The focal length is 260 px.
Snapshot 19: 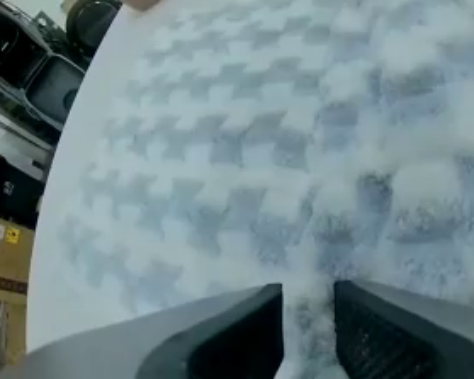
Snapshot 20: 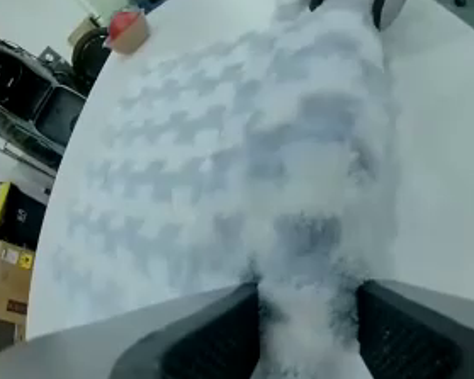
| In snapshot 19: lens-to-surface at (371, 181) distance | 0.119 metres |
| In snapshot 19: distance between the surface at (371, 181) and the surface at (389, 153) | 0.019 metres |
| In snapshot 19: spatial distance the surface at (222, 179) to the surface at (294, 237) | 0.063 metres |
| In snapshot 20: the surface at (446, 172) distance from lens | 0.109 metres |
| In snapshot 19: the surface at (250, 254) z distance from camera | 0.141 metres |
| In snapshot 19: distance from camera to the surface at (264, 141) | 0.163 metres |
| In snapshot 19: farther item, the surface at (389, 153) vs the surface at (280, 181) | the surface at (280, 181) |
